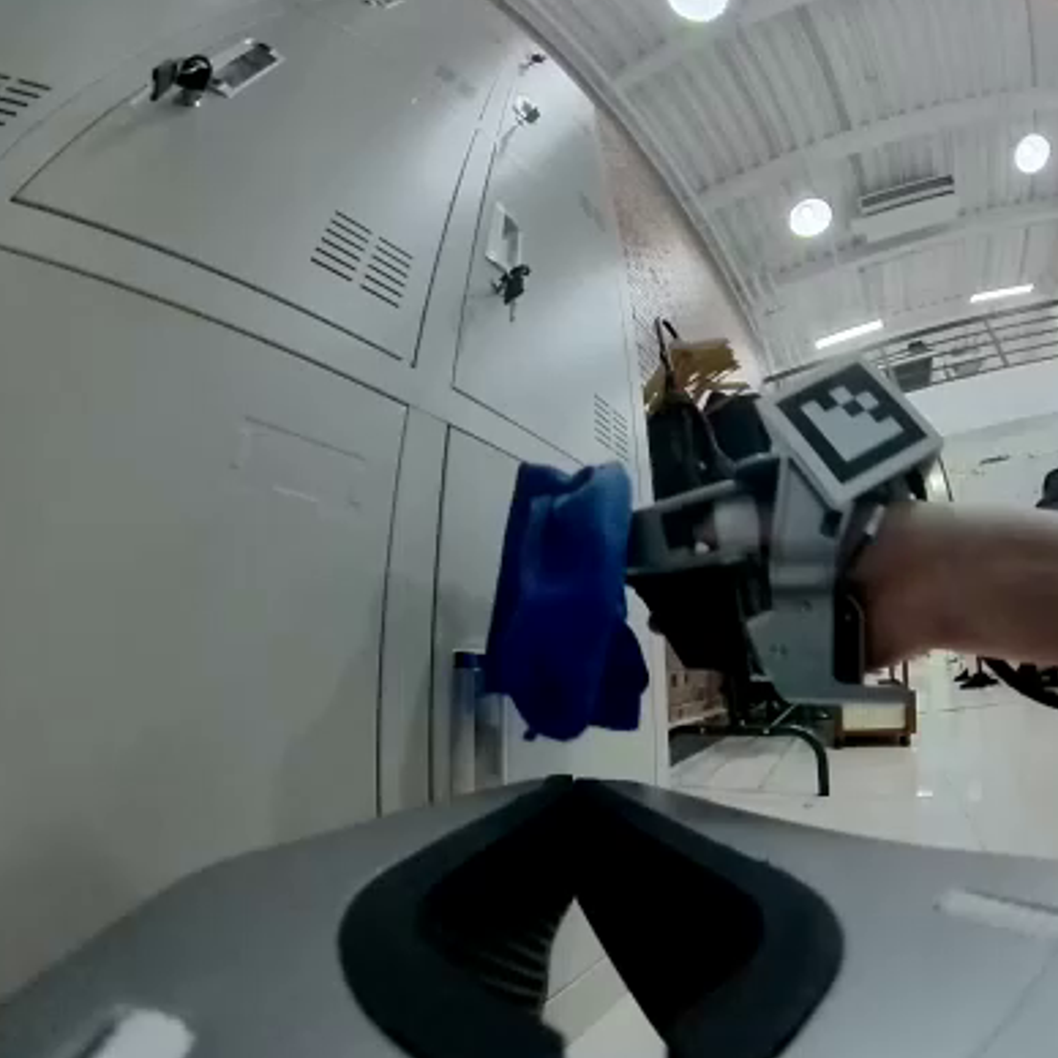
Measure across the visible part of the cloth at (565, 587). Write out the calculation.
Actual size ~ 13.9 cm
Edges: (565, 473), (565, 740)
Size in pixels = 740 - 473 = 267 px
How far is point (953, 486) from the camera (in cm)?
209.4
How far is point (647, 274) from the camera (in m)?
2.006
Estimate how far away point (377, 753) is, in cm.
18.9
